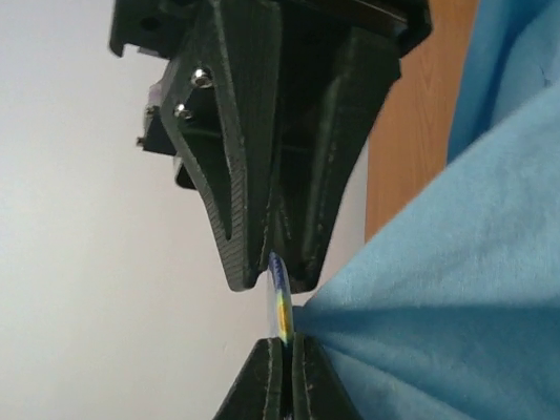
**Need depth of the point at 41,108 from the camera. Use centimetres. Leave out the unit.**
63.0

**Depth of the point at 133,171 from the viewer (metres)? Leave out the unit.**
0.638

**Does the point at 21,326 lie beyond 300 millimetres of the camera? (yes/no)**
yes

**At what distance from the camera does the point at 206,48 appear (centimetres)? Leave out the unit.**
11.3

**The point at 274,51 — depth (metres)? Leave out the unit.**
0.110

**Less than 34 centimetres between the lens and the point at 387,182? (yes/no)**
no

